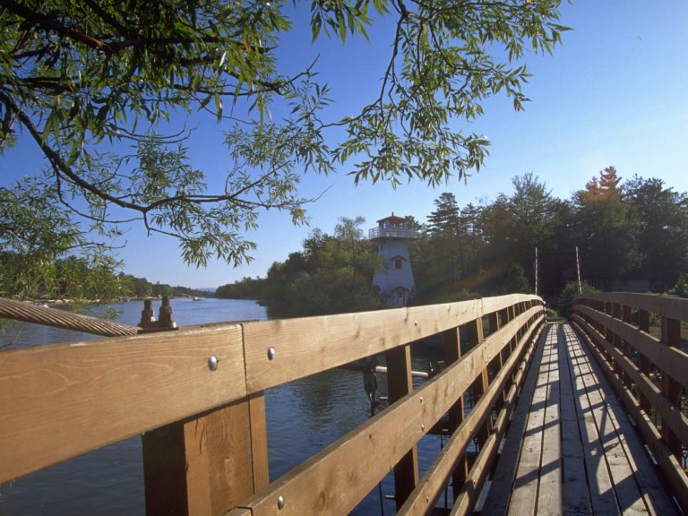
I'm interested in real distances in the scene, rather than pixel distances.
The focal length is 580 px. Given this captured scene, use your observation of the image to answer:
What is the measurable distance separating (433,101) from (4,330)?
184 inches

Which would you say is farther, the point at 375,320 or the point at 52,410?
the point at 375,320

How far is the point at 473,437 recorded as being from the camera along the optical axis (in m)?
3.54

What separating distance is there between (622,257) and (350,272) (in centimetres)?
2632

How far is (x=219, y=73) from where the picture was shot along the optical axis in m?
3.86

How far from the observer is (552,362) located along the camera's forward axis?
944 centimetres

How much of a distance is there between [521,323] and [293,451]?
22.9ft

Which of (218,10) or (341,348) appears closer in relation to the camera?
(341,348)

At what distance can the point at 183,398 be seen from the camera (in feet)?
3.46

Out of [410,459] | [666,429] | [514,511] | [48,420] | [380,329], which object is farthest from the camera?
[666,429]

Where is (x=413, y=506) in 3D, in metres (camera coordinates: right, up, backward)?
(0.26, -0.91, -2.11)

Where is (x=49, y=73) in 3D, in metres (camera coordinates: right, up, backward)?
(-2.50, 1.57, -5.00)

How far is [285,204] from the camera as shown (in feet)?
21.6

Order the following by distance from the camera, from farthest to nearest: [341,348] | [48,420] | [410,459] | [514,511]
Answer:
[514,511] → [410,459] → [341,348] → [48,420]

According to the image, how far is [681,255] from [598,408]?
5891cm

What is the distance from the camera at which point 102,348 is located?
0.91 m

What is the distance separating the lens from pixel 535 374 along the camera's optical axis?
26.7ft

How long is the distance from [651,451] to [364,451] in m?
3.58

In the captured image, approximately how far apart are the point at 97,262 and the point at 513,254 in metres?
52.6

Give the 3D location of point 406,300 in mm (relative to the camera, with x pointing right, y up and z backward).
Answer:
(6384, -4350, -58745)

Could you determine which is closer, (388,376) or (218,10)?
(388,376)

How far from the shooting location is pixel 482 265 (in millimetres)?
57193

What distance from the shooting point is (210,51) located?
11.9 feet
